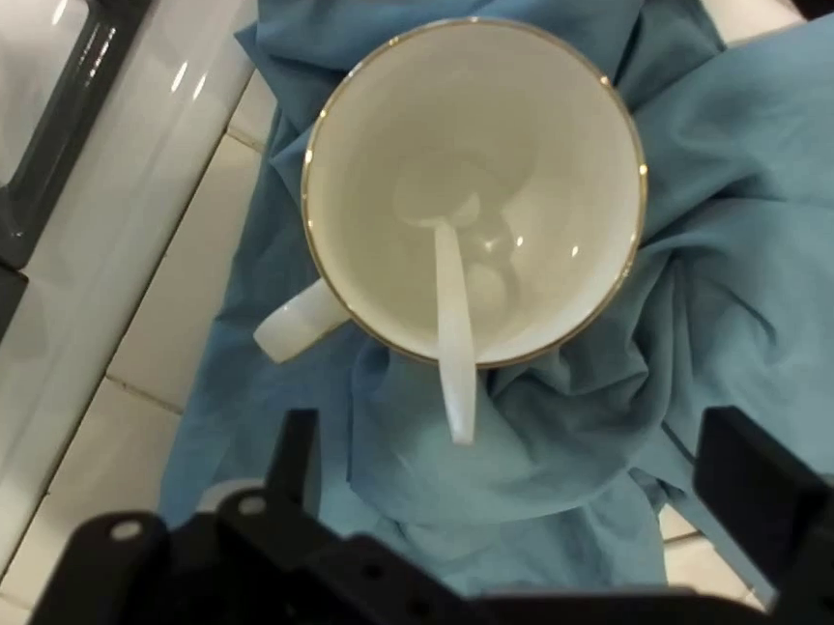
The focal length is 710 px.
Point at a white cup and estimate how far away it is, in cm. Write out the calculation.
Pixel: (475, 112)
Opposite edges: (304, 166), (632, 257)
Span in the image = √((632 - 304)² + (257 - 166)²) = 340 px
True span ≈ 9.2 cm
Distance = focal length × true span / span in the image = 710 × 9.2 / 340 = 19.2 cm
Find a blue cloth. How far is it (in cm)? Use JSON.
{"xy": [815, 129], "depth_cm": 26.9}
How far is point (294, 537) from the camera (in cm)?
10.5
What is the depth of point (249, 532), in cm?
10.8
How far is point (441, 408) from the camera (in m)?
0.248
